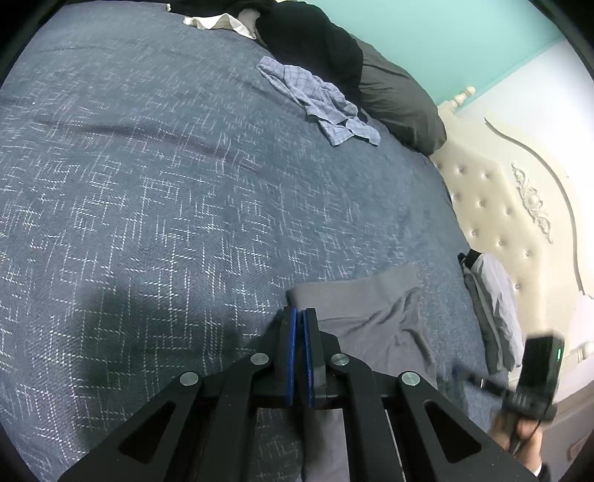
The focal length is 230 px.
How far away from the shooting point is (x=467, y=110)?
0.846m

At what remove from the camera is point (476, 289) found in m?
0.494

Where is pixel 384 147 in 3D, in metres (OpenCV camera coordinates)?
(0.239, -0.292, 0.557)

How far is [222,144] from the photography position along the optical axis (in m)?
0.162

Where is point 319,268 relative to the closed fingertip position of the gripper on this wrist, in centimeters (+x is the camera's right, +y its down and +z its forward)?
(1.7, -2.2, 4.4)

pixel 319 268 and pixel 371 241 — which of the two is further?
pixel 371 241

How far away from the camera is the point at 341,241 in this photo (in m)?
0.211

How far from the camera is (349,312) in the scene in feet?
0.545

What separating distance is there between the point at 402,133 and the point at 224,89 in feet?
2.695

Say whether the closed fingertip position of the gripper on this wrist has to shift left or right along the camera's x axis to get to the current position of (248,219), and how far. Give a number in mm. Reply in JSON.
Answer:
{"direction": "left", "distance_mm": 33}

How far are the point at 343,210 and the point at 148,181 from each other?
0.188 metres

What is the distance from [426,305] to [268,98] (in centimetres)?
37.3

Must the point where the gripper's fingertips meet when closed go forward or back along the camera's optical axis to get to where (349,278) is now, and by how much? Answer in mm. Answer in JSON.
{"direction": "forward", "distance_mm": 61}

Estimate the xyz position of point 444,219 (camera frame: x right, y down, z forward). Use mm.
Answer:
(522, -119, 692)

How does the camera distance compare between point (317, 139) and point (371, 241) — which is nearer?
point (371, 241)

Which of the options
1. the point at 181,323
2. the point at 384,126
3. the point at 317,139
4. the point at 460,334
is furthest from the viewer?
the point at 384,126

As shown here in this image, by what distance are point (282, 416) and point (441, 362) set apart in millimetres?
284

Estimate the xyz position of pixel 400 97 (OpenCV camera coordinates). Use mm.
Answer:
(381, -580, 648)

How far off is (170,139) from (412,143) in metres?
0.987

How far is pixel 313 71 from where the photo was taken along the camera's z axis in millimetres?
485

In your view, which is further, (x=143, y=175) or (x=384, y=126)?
(x=384, y=126)

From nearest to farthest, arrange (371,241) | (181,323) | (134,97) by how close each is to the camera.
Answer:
(181,323)
(134,97)
(371,241)

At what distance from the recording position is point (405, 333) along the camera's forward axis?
8.41 inches

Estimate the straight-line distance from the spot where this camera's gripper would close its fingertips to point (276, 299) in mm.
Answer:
16

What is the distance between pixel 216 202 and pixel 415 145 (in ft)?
3.287

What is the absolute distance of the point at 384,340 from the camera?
0.595 feet

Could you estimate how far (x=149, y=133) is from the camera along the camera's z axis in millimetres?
119
